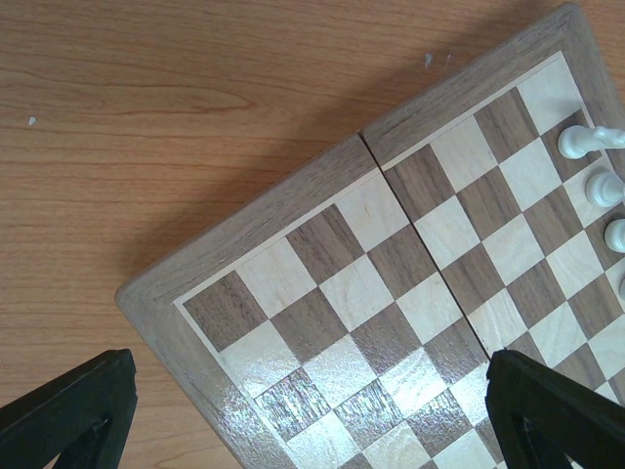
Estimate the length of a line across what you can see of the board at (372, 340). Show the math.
Real size ≈ 24.1 cm
Endpoints: (219, 434), (592, 206)
Size in pixels = √((592 − 219)² + (434 − 206)²) = 437 px
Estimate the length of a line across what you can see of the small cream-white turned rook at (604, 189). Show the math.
Real size ≈ 1.9 cm
Endpoints: (604, 172), (604, 206)
Size in pixels = 206 − 172 = 34 px
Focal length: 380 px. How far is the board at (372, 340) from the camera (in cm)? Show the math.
Depth = focal length × real size ÷ size in pixels = 380 × 24.1 ÷ 437 = 21.0 cm
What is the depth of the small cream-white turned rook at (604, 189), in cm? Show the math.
Depth = focal length × real size ÷ size in pixels = 380 × 1.9 ÷ 34 = 21.2 cm
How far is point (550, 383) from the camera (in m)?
0.072
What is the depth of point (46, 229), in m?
0.193
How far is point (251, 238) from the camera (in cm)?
18.6
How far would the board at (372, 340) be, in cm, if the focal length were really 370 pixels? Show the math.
Depth = focal length × real size ÷ size in pixels = 370 × 24.1 ÷ 437 = 20.4 cm
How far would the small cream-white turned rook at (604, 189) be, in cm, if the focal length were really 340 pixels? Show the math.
Depth = focal length × real size ÷ size in pixels = 340 × 1.9 ÷ 34 = 19.0 cm
